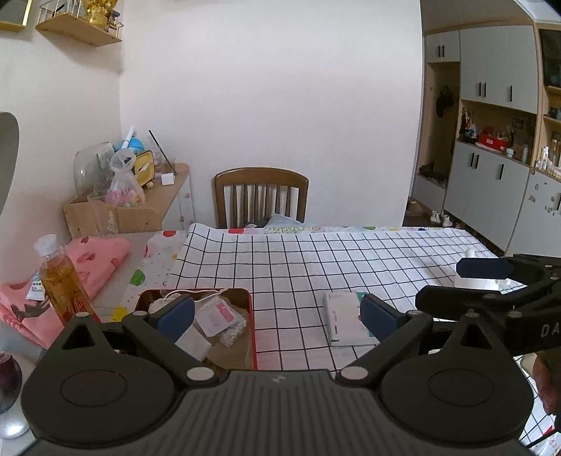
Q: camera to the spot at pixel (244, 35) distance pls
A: about 99 cm
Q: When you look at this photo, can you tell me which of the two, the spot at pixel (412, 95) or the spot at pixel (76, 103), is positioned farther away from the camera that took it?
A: the spot at pixel (412, 95)
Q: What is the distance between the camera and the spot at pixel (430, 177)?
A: about 278 cm
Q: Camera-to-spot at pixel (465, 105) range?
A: about 203 cm
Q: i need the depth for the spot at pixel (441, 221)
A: about 254 cm
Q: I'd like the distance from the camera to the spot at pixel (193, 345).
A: about 30 cm
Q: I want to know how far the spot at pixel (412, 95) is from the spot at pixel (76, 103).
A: about 165 cm
